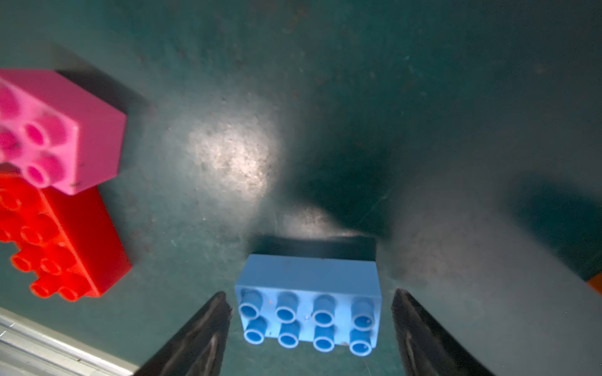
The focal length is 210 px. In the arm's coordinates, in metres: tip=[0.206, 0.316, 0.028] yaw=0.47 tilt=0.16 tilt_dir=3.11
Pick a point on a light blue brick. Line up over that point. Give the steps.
Light blue brick: pixel (309, 302)
Going straight down, the gripper lands at: (306, 305)
Offset right in the picture ≈ 0.002 m
Offset up in the picture ≈ 0.008 m
Picture right, in the arm's axes = (cos(yaw), sin(yaw)) = (cos(0.47), sin(0.47)) = (0.892, 0.453)
Picture up, in the arm's axes = (-sin(yaw), cos(yaw)) = (-0.453, 0.892)
Move = offset right * picture right + offset up * picture up = 0.002 * (0.892, 0.453) + 0.008 * (-0.453, 0.892) = (-0.002, 0.008) m
Target = tip + move = (0.206, 0.316) + (-0.002, 0.008) = (0.204, 0.324) m
Length of the move = sqrt((-0.002)^2 + 0.008^2) = 0.008 m
Lined up before moving (within 0.02 m)? 0.008 < 0.02, so yes
